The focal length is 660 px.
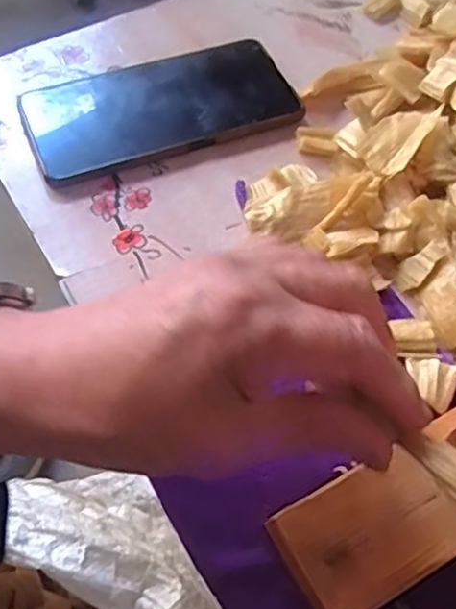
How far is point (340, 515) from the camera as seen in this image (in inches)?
10.87

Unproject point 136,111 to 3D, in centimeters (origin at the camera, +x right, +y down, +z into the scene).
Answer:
(-5.6, -11.9, 39.6)

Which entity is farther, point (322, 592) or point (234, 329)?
point (322, 592)

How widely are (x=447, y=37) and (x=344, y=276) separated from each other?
282 millimetres

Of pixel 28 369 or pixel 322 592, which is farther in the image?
pixel 322 592

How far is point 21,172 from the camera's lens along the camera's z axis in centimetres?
37.2

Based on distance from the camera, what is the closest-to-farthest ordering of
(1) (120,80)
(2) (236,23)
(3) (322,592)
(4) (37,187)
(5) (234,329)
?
(5) (234,329) → (3) (322,592) → (4) (37,187) → (1) (120,80) → (2) (236,23)

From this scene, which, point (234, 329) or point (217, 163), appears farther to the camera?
point (217, 163)

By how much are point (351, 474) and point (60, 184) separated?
0.717 ft

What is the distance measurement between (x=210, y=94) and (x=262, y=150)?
5.1cm

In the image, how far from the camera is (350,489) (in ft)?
0.93

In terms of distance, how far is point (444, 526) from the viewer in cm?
27.5

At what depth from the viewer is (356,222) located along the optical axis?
37.0cm

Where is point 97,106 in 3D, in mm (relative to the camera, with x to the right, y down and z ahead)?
(-80, -122, 393)

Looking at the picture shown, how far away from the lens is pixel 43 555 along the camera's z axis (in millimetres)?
351

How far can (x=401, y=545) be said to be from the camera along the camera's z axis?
0.27 metres

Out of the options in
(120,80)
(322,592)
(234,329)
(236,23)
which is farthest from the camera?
(236,23)

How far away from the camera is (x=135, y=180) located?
0.38 m

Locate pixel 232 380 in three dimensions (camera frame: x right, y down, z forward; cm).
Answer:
(0.1, 2.3, 21.0)

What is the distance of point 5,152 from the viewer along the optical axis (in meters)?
0.38

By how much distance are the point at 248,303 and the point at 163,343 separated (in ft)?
0.10

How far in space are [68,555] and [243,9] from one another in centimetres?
37.4

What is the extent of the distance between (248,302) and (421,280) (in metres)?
0.17
